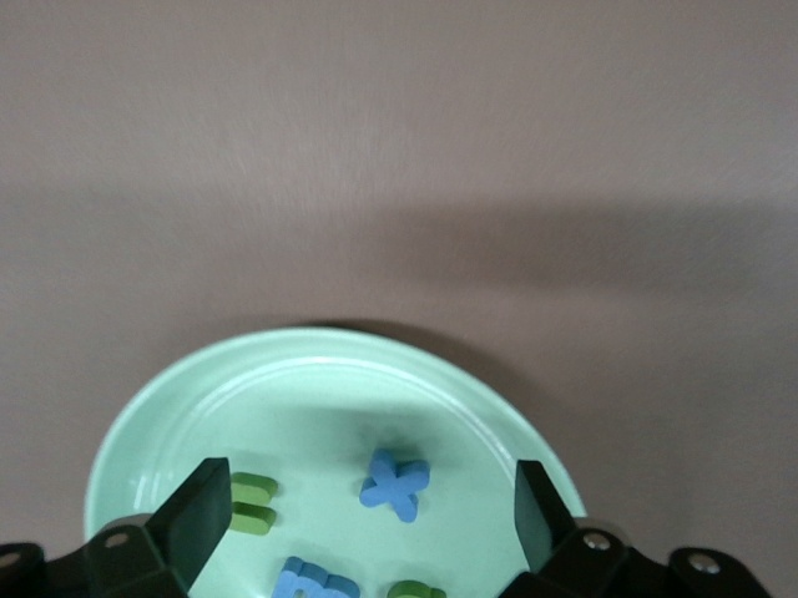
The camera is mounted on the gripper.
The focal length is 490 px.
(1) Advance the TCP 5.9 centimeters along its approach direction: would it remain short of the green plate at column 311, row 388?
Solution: No.
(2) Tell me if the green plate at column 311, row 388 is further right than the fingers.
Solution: No.
